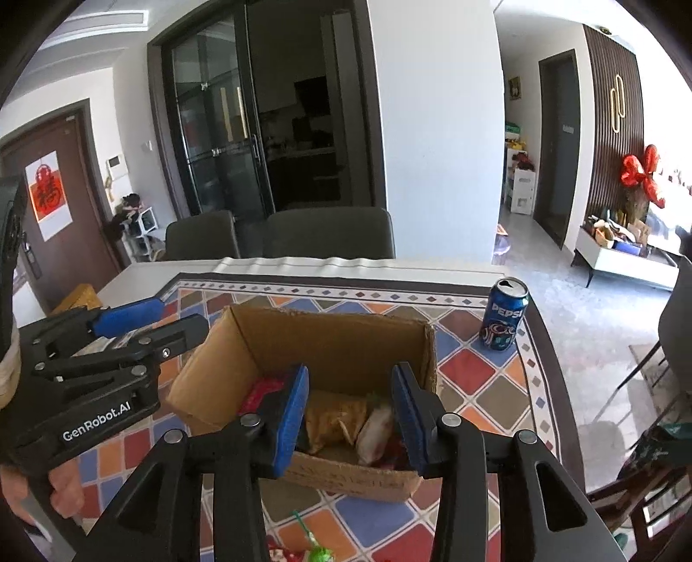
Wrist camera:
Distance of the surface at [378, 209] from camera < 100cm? Yes.
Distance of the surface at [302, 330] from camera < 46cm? Yes.
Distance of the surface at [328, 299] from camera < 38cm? No.
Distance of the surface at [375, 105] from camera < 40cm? No.
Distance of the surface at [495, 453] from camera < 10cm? Yes.
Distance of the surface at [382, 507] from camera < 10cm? No.
